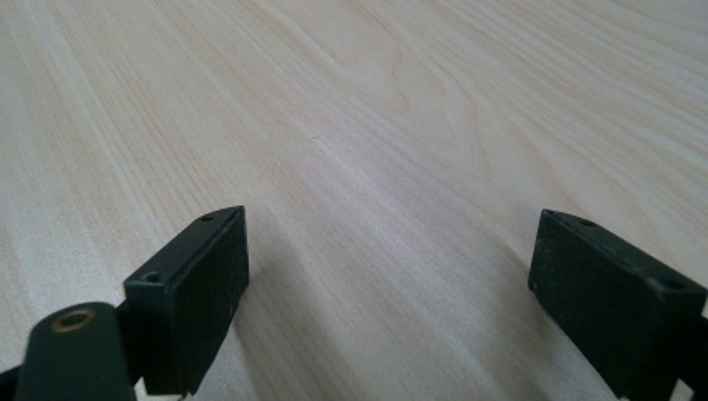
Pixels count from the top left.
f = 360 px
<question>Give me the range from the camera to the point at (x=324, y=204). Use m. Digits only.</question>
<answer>0.115</answer>
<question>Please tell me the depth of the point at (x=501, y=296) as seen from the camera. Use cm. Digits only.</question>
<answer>10.1</answer>
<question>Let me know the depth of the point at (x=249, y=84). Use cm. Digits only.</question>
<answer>14.0</answer>
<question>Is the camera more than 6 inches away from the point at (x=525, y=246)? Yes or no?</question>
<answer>no</answer>
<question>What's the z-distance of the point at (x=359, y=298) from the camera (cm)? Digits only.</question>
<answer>10.0</answer>
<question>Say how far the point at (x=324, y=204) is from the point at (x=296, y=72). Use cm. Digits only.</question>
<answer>6.1</answer>
